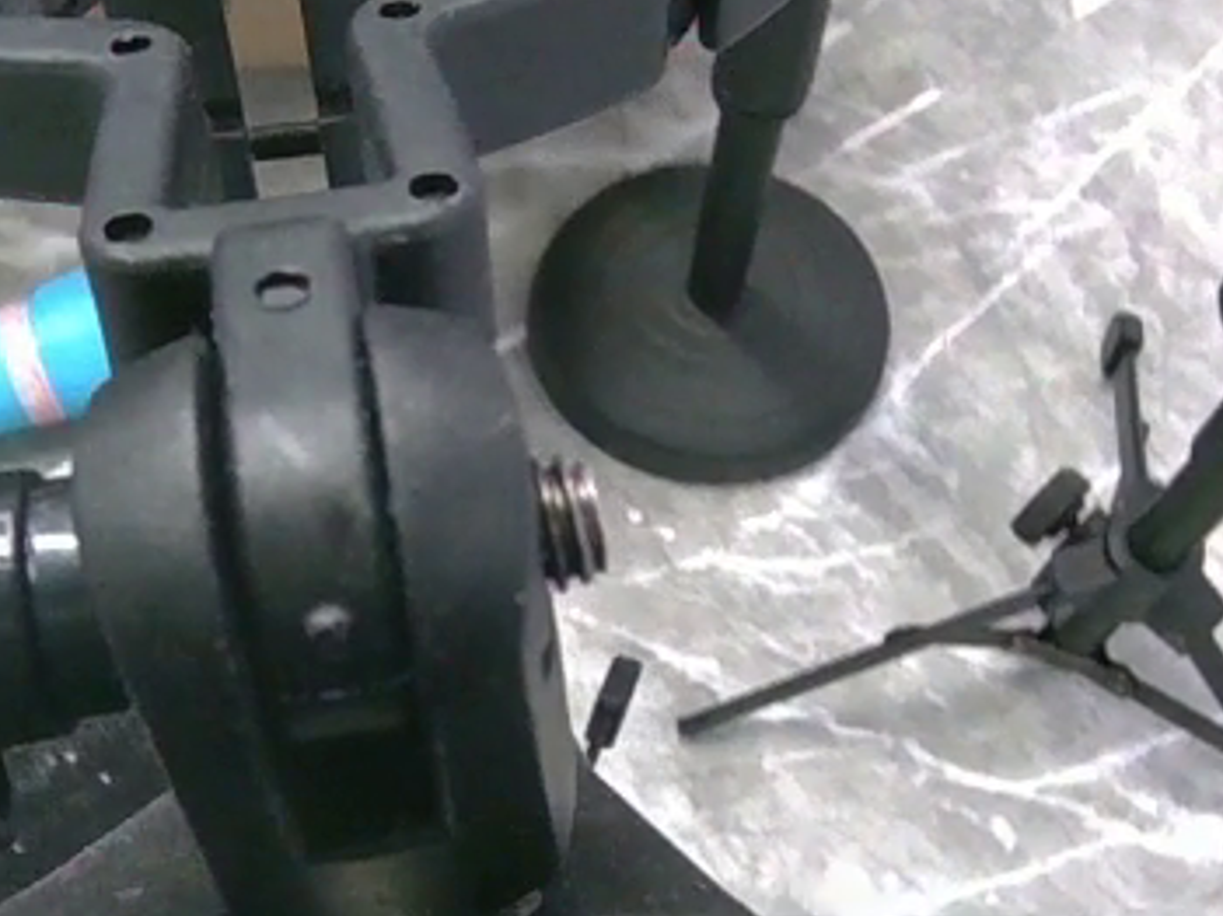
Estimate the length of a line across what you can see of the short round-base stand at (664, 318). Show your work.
True span ~ 10.7 cm
Edges: (531, 294), (881, 359)
Apparent span = sqrt((881 - 531)**2 + (359 - 294)**2) = 356 px
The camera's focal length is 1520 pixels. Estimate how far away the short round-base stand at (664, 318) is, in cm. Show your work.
Depth = focal length * true span / apparent span = 1520 * 10.7 / 356 = 45.7 cm
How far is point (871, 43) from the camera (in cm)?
52.6
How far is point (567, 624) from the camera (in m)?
0.429
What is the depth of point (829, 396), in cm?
44.7
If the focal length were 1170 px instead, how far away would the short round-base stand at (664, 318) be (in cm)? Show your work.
Depth = focal length * true span / apparent span = 1170 * 10.7 / 356 = 35.2 cm
